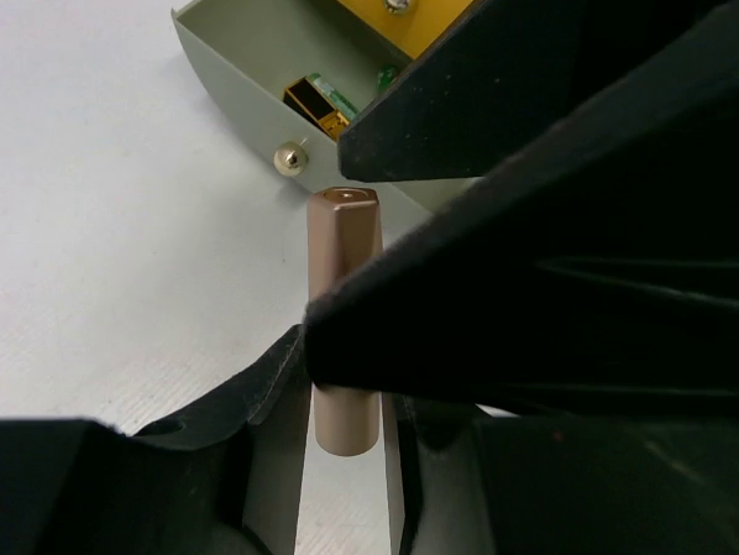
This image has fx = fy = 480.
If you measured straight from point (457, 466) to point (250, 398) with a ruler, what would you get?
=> 5.3 centimeters.
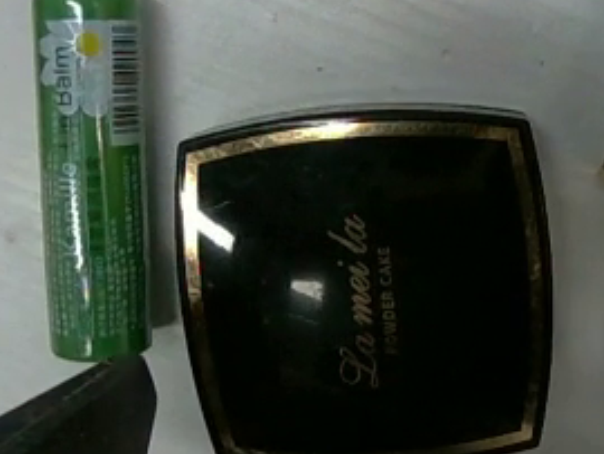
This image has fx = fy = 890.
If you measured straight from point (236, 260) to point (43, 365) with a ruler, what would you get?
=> 5.5 centimeters.
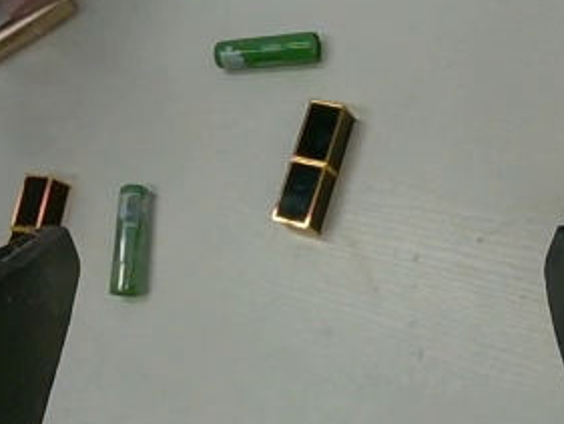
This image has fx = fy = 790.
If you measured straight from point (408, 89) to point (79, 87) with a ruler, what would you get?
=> 23.7 centimeters.
